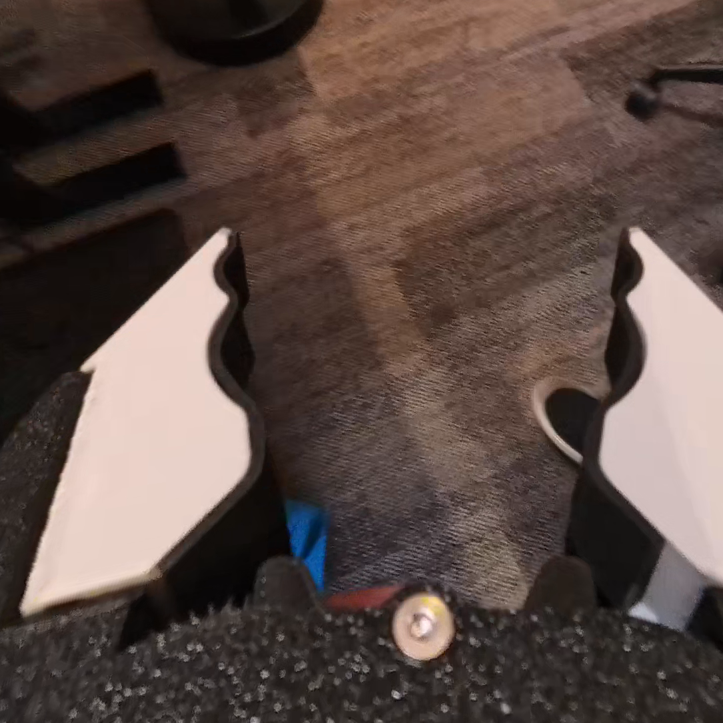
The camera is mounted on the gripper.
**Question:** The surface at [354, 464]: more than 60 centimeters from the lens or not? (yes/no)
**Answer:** yes

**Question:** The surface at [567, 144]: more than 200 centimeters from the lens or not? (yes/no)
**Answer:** no

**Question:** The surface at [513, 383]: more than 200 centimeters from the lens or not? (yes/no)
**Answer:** no

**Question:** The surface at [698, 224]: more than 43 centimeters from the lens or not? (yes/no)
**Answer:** yes

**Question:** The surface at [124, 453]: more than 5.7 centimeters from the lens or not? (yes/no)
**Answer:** yes

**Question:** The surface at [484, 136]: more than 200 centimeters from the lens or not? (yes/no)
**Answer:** no

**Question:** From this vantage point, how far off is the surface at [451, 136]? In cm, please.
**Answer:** 99.3 centimeters

